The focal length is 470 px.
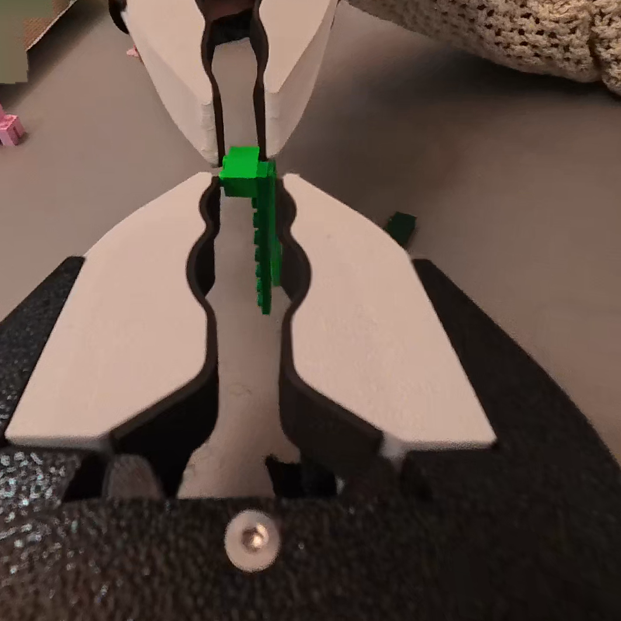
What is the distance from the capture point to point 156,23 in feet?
0.400

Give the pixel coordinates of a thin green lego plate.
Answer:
(266, 247)

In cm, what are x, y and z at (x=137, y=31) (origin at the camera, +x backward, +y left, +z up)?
(-12.3, 5.3, 8.5)

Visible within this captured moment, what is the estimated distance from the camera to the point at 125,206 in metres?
0.236

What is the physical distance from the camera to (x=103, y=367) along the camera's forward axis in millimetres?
72

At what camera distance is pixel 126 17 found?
0.401 ft

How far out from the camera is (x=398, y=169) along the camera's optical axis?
25.5 cm

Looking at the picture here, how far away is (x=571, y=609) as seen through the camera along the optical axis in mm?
56

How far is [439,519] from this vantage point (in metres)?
0.060

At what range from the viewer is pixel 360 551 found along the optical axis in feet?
0.184

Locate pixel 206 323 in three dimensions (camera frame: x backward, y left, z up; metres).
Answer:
(-0.080, 0.018, -0.001)

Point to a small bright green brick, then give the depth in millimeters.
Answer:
(240, 169), 132 millimeters

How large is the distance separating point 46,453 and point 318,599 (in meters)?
0.037

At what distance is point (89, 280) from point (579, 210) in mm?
232
